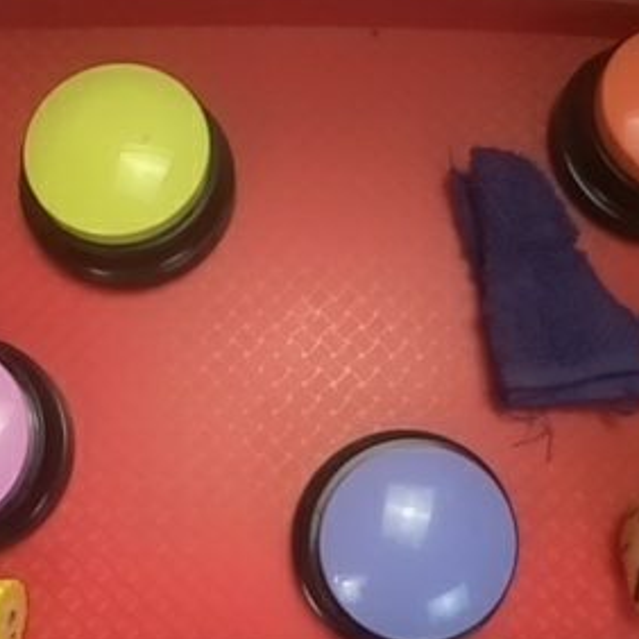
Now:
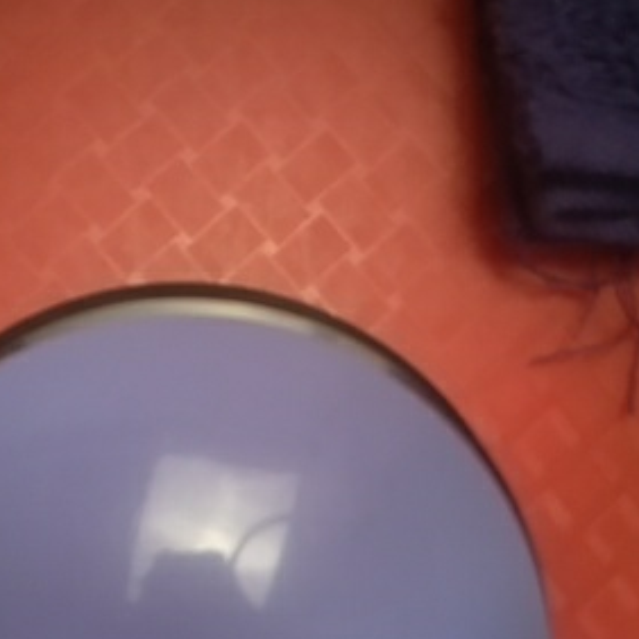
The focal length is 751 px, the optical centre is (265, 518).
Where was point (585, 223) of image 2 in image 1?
[524, 401]
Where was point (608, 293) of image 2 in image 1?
[538, 419]
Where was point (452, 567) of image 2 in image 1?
[482, 507]
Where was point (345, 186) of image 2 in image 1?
[444, 393]
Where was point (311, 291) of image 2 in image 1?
[435, 429]
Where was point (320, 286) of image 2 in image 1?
[438, 427]
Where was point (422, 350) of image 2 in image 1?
[474, 445]
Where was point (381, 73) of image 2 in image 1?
[454, 353]
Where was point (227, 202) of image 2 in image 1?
[406, 402]
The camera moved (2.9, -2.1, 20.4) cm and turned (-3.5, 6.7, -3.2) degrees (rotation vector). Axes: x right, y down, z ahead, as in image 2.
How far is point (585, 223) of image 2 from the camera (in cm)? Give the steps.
Match in image 1: (524, 401)
Lens distortion: too large to triangulate
Depth ≈ 9.2 cm
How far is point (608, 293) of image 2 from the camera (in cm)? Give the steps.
Match in image 1: (538, 419)
Lens distortion: too large to triangulate
Depth ≈ 10.2 cm
